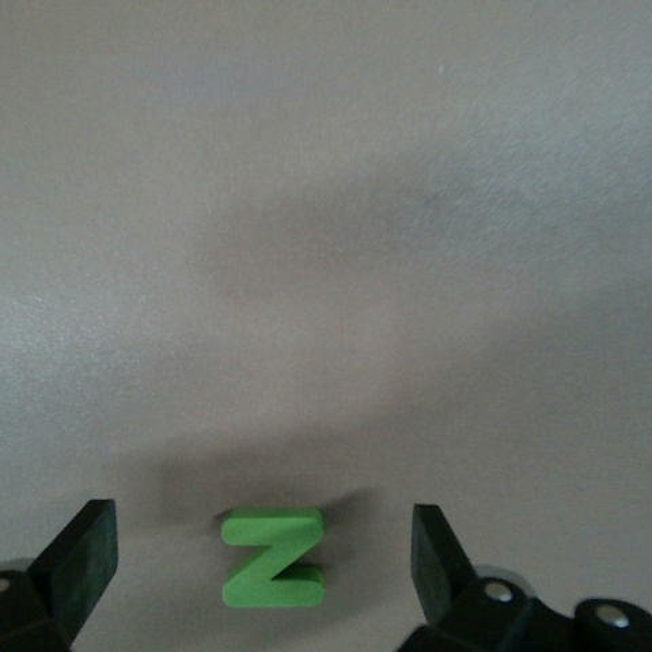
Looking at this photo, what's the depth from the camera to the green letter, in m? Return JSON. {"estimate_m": 0.17}
